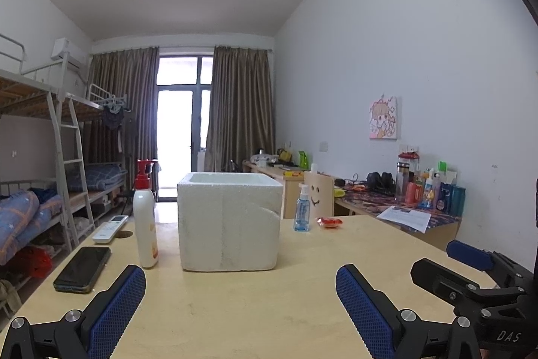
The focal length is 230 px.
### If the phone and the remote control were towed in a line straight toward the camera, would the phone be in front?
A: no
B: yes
B

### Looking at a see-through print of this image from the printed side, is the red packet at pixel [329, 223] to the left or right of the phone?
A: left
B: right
B

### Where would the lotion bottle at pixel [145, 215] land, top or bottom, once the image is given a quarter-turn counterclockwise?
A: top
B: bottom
B

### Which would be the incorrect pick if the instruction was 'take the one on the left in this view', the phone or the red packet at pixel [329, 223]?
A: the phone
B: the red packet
B

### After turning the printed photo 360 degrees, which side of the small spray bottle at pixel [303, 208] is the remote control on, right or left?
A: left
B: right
A

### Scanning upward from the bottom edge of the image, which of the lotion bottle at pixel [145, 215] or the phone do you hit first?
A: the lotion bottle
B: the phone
B

